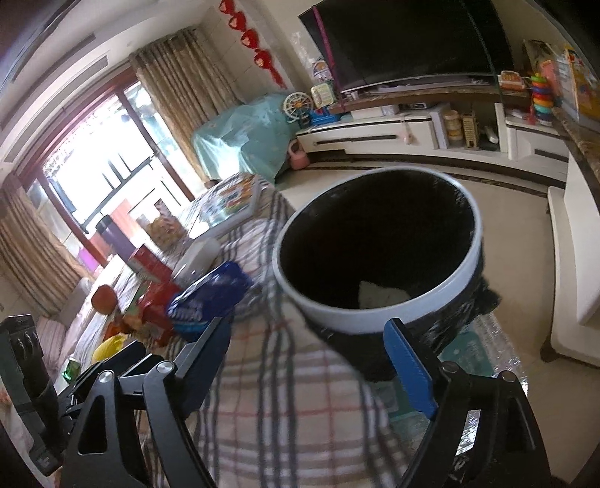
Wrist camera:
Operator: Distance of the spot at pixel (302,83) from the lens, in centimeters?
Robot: 165.0
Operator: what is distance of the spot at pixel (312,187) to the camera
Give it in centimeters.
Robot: 156.5
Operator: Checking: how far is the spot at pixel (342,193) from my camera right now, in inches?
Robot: 11.2
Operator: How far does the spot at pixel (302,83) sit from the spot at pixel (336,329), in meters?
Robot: 2.197
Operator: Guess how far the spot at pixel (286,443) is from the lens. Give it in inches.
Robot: 4.7
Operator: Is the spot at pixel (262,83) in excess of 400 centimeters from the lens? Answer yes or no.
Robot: no
